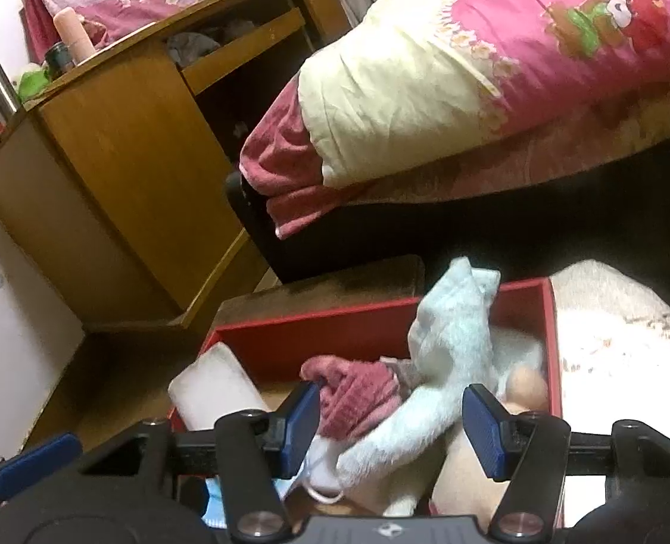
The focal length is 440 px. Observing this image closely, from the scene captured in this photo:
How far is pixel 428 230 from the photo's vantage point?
1.445ft

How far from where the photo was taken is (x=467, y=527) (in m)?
0.050

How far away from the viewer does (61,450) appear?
0.169 metres

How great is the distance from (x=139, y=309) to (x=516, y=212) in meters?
0.761

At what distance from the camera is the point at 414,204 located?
425mm

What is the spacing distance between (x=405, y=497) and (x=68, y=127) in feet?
2.403

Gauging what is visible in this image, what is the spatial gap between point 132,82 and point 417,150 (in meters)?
0.651

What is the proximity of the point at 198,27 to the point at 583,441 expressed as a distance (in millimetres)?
1175

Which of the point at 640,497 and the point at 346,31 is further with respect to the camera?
the point at 346,31

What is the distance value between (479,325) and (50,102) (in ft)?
2.398

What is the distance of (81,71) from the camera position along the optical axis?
0.630m

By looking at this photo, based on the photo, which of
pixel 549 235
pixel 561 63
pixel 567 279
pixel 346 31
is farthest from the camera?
pixel 346 31

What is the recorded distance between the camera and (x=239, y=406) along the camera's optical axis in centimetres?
29.7

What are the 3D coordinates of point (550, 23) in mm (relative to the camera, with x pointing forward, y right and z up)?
(286, 165, 203)

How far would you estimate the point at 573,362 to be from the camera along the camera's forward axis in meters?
0.269

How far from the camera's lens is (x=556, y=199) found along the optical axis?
1.234 feet

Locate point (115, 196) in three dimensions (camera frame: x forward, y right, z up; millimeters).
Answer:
(710, -390, 134)

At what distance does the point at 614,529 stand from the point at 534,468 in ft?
0.082

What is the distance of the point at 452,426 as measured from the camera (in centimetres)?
21.7

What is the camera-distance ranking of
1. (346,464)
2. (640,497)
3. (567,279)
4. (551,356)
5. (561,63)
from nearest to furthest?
1. (640,497)
2. (551,356)
3. (346,464)
4. (561,63)
5. (567,279)

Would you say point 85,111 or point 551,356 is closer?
point 551,356

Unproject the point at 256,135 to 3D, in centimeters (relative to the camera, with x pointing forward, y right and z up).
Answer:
(47.5, -8.9, 15.1)

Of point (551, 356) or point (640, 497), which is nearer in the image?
point (640, 497)
